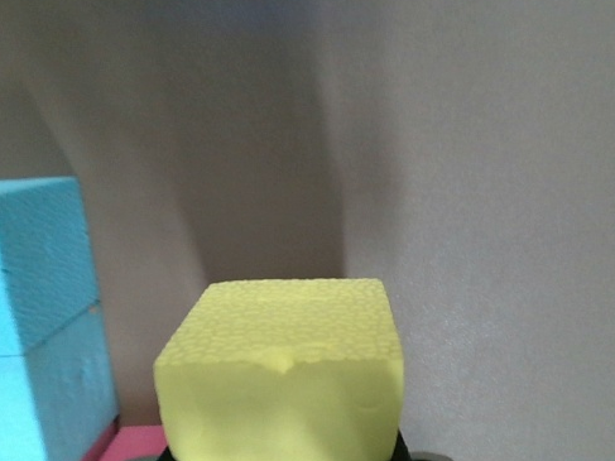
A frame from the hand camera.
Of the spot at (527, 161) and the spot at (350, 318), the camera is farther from the spot at (527, 161).
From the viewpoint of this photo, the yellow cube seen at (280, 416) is 11.2 cm away.
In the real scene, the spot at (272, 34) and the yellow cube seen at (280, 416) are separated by 15.0 cm, point to point.
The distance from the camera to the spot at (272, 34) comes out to 20.0 cm.
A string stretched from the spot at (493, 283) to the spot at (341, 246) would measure 6.9 cm.
